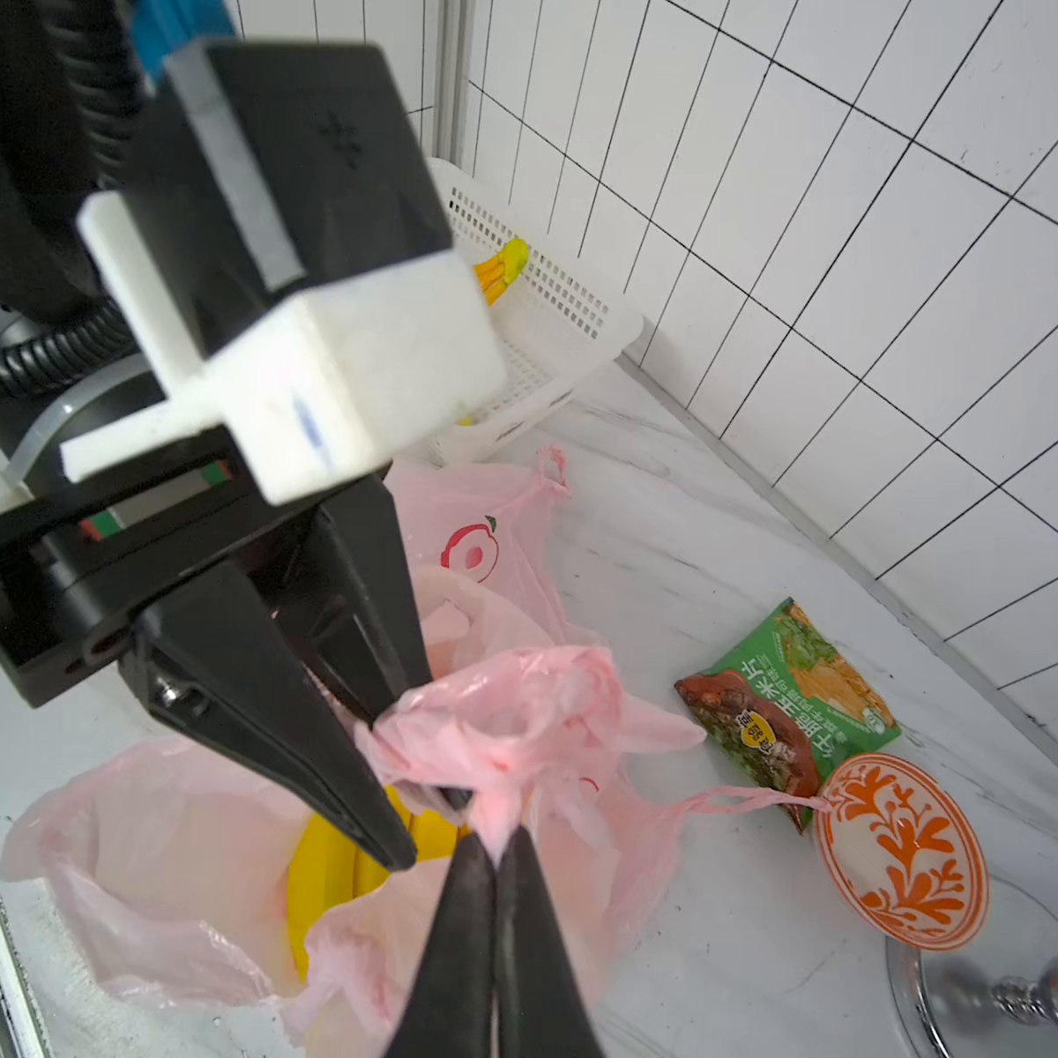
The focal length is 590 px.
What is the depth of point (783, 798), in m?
0.445
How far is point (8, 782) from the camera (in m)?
0.407
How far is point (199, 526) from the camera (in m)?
0.126
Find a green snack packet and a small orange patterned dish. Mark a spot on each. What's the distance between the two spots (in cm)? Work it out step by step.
Green snack packet: pixel (787, 707), depth ≈ 48.0 cm
Small orange patterned dish: pixel (898, 843), depth ≈ 44.7 cm
Gap in the image plane ≈ 11.0 cm
Depth gap = 48.0 − 44.7 = 3.3 cm
Distance = √(gap in the image plane² + depth gap²) = √(11.0² + 3.3²) = 11.5 cm
